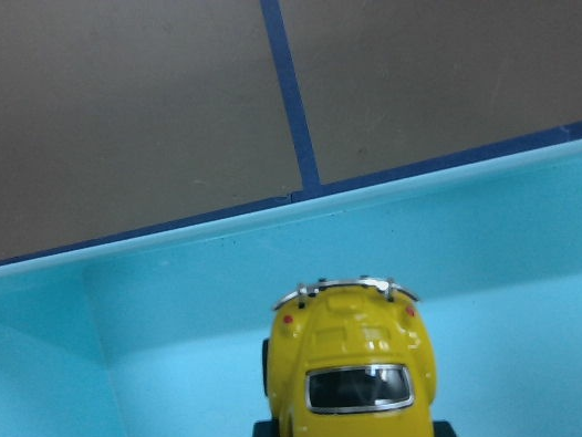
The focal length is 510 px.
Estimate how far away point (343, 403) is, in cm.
12.8
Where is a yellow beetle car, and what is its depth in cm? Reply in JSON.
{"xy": [350, 378], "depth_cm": 13.0}
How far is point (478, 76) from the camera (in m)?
0.268
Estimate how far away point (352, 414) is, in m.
0.127
